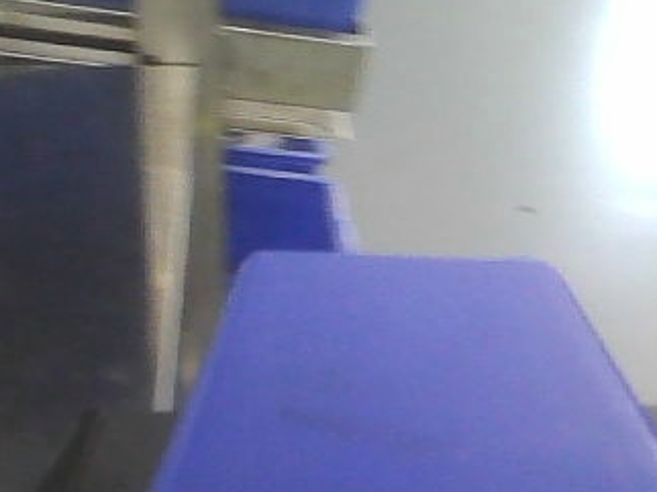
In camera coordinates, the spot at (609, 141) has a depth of 232.1 cm.
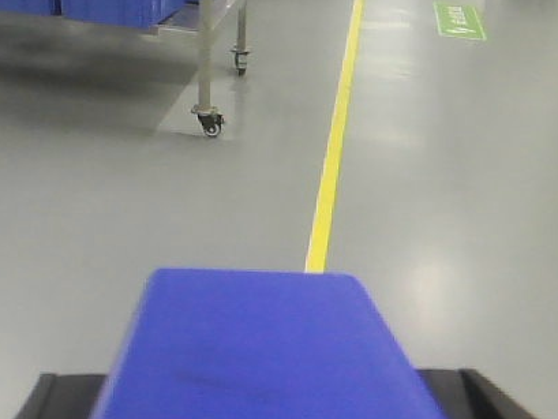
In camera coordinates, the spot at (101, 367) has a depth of 145.3 cm.
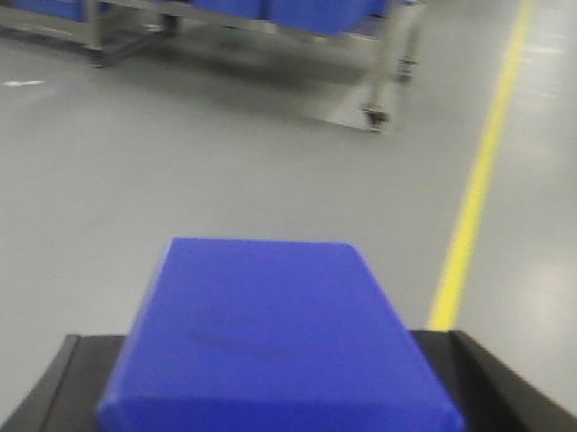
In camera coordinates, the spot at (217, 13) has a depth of 249.2 cm.
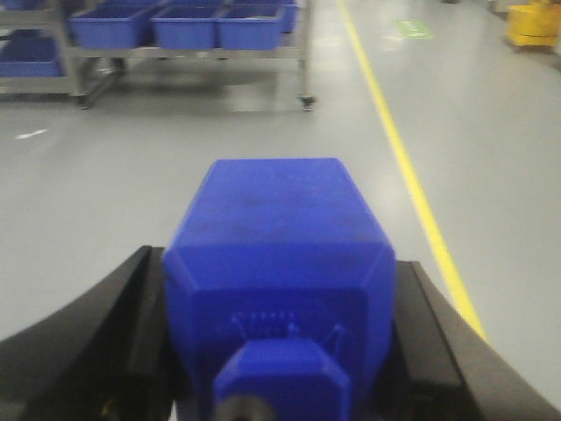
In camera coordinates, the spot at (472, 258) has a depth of 154.4 cm.
